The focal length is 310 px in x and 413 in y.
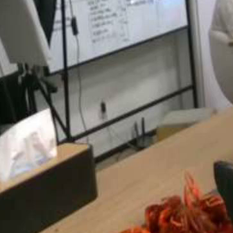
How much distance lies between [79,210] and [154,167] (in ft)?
0.594

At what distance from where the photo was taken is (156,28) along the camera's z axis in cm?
303.5

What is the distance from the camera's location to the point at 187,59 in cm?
350.2

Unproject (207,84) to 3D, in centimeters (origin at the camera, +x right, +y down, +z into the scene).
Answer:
(86.3, -22.4, 329.7)

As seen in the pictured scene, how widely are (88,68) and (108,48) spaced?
0.869 feet

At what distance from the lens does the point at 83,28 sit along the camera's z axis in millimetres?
2602

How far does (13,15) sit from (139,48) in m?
2.095

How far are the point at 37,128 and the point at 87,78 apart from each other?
2.364 meters

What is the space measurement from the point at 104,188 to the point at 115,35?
2243 millimetres

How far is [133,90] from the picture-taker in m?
3.215

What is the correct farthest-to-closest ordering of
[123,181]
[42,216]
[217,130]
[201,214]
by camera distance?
1. [217,130]
2. [123,181]
3. [42,216]
4. [201,214]

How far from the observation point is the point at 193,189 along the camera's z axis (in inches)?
19.39

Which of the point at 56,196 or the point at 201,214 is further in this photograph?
the point at 56,196

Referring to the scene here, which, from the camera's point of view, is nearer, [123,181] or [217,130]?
[123,181]

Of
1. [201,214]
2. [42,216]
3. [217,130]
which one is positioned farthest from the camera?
[217,130]

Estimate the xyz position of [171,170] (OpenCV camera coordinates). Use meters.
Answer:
(0.104, 0.080, 0.632)

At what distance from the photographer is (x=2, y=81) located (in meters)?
2.505

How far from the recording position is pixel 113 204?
55.8cm

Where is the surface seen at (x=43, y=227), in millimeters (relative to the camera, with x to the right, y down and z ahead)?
(-125, 144, 521)

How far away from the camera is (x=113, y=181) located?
639 mm

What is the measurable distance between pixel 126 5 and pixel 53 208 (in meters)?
2.446

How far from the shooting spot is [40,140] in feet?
1.843

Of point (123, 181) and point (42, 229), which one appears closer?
point (42, 229)
